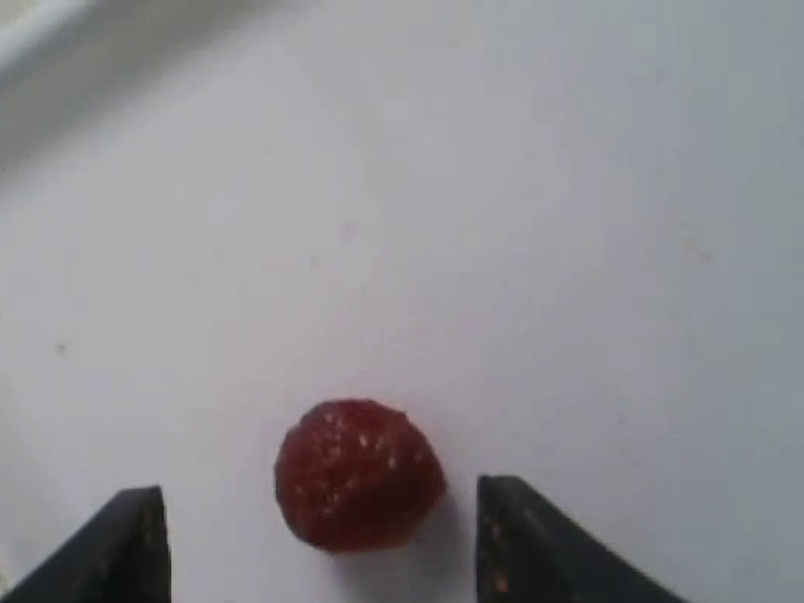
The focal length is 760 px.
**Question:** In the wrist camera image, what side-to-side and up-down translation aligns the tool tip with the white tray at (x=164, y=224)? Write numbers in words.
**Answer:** left by three centimetres / up by four centimetres

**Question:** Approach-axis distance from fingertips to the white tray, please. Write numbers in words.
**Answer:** five centimetres

